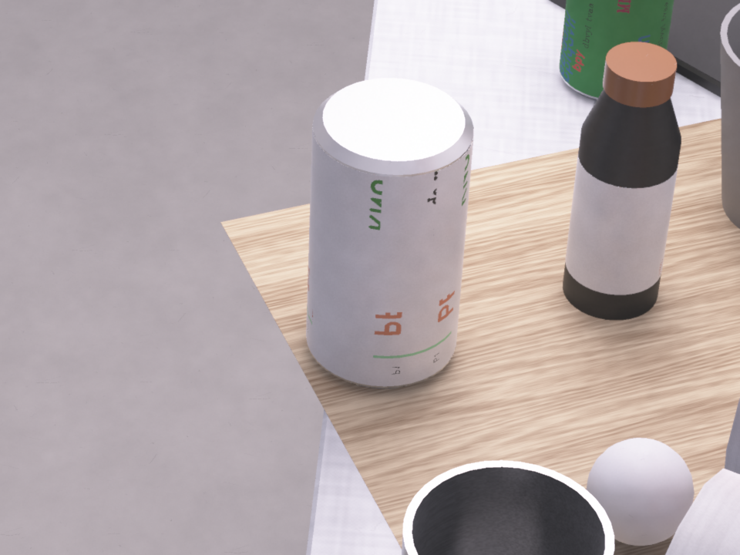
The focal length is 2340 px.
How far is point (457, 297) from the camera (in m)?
0.997
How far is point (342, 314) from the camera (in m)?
0.981
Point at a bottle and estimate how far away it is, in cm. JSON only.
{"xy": [623, 186], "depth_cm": 100.1}
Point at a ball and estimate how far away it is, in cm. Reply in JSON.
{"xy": [642, 490], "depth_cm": 91.2}
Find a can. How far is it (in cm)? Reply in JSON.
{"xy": [387, 231], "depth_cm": 94.7}
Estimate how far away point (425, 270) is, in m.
0.964
